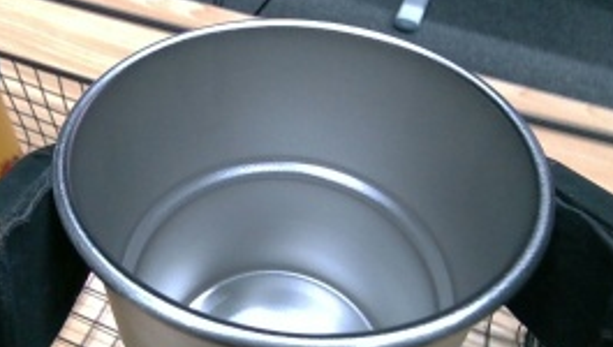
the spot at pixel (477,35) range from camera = 146.5 centimeters
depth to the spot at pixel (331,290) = 13.2 centimeters
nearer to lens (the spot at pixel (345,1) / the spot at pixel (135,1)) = the spot at pixel (135,1)
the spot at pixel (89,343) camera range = 21.7 centimeters
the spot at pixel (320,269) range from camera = 13.3 centimeters
